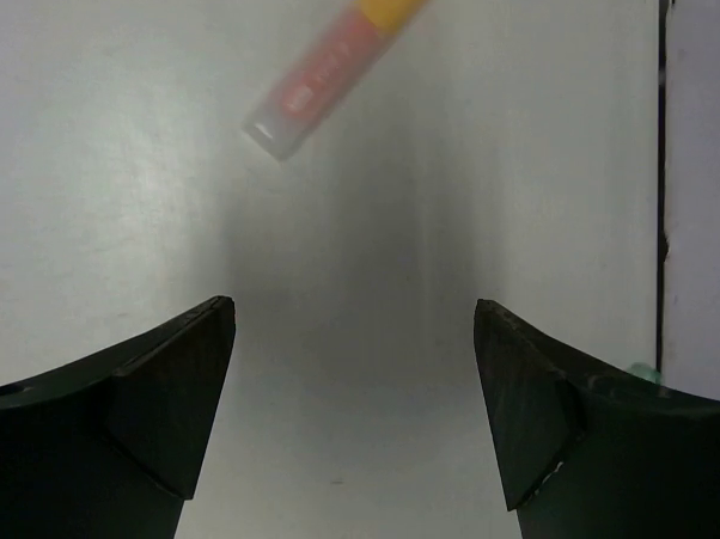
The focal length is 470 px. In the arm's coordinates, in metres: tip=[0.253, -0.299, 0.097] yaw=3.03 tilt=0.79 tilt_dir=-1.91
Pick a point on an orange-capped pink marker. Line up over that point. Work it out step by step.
Orange-capped pink marker: at (297, 103)
Going straight down, the gripper lands at: (321, 270)
Offset right in the picture ≈ -0.010 m
Offset up in the picture ≈ 0.079 m
Picture right, in the arm's axes = (cos(yaw), sin(yaw)) = (cos(3.03), sin(3.03)) = (-0.994, 0.111)
Picture up, in the arm's axes = (-sin(yaw), cos(yaw)) = (-0.111, -0.994)
Move = offset right · picture right + offset up · picture up = -0.010 · (-0.994, 0.111) + 0.079 · (-0.111, -0.994) = (0.001, -0.080) m
Target = tip + move = (0.253, -0.299) + (0.001, -0.080) = (0.254, -0.379) m
Length of the move = √(0.001² + (-0.080)²) = 0.080 m
Lined up before moving (within 0.02 m)? 0.080 ≥ 0.02, so no
